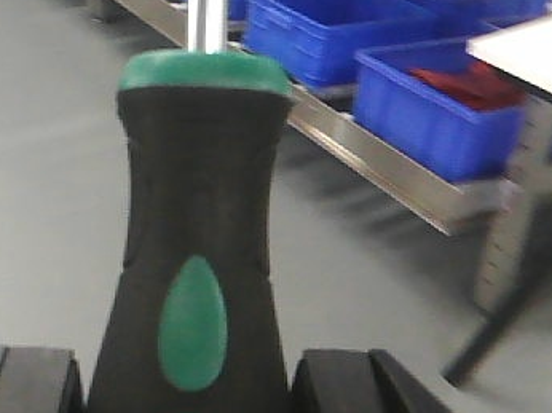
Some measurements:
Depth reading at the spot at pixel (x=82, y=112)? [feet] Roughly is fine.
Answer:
8 feet
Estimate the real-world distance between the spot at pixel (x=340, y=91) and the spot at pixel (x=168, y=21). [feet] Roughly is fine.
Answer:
2 feet
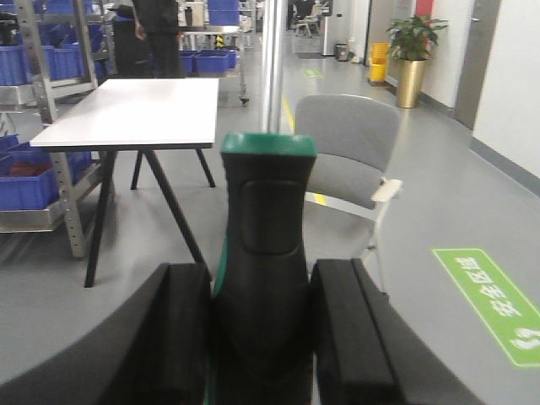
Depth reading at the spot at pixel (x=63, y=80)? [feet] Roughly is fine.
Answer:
7 feet
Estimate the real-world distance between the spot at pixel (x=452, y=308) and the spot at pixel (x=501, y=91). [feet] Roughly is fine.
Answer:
7 feet
